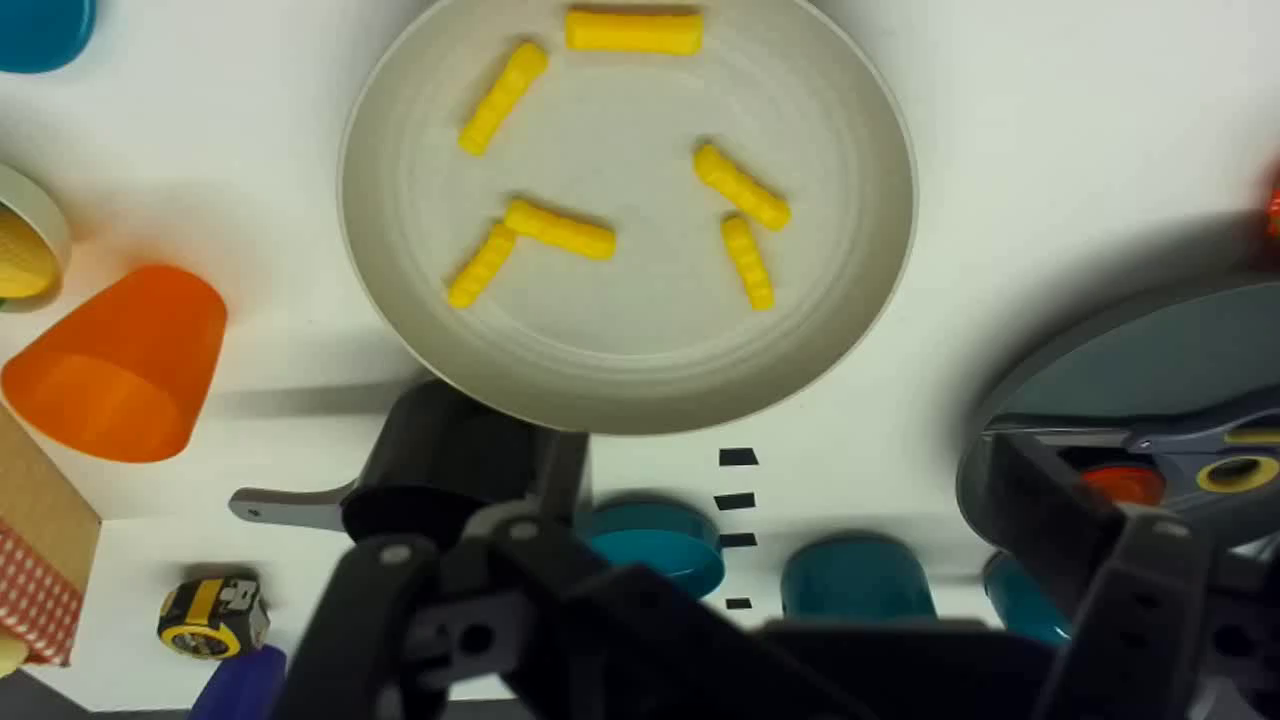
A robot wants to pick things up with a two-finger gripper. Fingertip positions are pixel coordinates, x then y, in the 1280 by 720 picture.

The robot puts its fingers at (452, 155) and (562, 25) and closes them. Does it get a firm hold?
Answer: No

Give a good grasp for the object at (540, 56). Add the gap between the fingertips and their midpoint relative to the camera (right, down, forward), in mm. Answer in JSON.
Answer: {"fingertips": [[466, 66], [537, 119]], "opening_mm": 35, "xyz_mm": [-59, -112, 304]}

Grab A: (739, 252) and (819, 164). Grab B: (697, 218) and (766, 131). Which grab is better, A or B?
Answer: B

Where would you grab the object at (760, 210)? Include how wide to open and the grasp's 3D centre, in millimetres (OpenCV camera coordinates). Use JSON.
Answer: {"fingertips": [[703, 212], [769, 149]], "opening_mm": 41, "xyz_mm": [40, -81, 327]}

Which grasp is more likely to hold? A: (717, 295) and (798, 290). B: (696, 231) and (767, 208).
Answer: A

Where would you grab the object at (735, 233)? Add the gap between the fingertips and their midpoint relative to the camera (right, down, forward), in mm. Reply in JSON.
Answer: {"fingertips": [[716, 273], [784, 250]], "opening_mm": 34, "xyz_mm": [51, -49, 357]}

